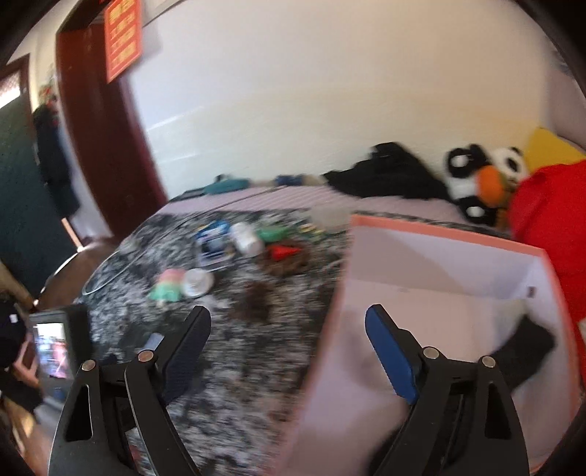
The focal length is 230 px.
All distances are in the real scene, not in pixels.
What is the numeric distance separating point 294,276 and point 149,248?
42.8cm

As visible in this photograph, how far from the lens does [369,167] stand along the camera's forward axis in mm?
596

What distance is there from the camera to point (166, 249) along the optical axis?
52.9 centimetres

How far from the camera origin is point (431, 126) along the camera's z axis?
0.512 metres

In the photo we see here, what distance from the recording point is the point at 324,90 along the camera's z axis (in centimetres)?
54.3

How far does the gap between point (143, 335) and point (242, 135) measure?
0.674m

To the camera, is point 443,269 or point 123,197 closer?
point 443,269

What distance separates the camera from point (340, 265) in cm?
39.8

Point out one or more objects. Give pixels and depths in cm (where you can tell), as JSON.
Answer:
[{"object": "pink box", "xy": [439, 234], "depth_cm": 25.1}, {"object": "black cloth", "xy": [523, 351]}, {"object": "red backpack", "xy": [549, 227]}, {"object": "dark brown tuft", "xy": [256, 298], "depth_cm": 37.0}, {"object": "panda plush", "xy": [480, 179]}, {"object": "phone screen", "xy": [51, 347]}]

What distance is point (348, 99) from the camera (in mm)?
544

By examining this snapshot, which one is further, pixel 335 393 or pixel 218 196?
pixel 218 196

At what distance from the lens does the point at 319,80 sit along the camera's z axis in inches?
20.66

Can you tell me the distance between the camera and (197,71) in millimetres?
554

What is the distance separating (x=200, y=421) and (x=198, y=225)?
1.625 ft

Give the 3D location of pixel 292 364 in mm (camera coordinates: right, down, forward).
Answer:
(6, 153, 272)

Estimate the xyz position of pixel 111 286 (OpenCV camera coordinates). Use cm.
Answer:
(-45.3, 9.5, 44.5)

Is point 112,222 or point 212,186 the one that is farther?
point 112,222

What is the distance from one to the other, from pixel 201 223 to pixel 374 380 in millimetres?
558
